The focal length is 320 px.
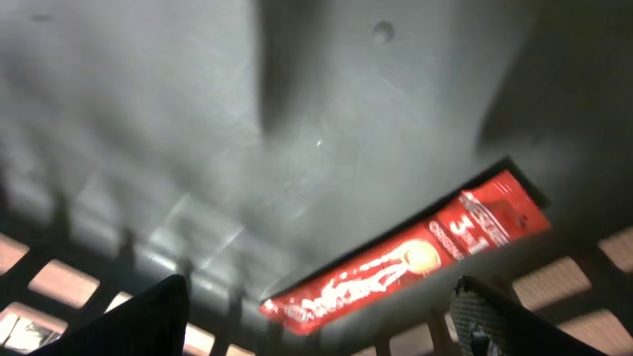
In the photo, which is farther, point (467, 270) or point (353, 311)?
point (353, 311)

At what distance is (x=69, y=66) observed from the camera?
0.395ft

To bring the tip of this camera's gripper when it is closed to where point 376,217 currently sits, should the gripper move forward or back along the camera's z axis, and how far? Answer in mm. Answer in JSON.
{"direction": "forward", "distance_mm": 53}

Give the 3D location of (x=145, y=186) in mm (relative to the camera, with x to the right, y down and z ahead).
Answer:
(-82, 4, 151)

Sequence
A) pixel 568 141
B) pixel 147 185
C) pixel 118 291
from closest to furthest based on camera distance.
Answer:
pixel 568 141 → pixel 147 185 → pixel 118 291

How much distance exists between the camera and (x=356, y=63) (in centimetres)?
11.1

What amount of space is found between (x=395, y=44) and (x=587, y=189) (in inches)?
3.80

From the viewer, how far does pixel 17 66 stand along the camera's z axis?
122 mm

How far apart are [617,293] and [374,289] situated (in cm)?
9.4

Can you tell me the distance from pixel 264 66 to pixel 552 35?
0.094 m

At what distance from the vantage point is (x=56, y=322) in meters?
0.149

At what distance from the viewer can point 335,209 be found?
0.487 feet

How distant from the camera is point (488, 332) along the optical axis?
0.075 m

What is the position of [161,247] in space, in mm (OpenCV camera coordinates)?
(-86, 38, 176)

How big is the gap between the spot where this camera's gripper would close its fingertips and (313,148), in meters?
0.059

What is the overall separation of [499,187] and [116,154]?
6.47 inches

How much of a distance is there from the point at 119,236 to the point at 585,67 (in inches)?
8.58

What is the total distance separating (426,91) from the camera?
114mm

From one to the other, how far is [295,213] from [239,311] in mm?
90

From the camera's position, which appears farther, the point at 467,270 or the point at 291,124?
the point at 467,270

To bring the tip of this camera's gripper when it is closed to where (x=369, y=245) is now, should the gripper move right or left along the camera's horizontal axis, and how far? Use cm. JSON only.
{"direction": "right", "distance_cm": 2.6}

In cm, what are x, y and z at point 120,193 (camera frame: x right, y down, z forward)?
(-9.7, 0.7, 15.5)

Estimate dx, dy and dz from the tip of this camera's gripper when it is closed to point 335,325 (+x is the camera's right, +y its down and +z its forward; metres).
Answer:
(0.011, 0.055, 0.098)

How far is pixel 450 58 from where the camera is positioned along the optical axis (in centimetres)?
10.7

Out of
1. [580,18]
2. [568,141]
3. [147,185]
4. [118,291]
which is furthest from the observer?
[118,291]

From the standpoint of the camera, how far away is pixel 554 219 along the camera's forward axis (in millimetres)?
131

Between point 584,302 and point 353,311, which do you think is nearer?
point 584,302
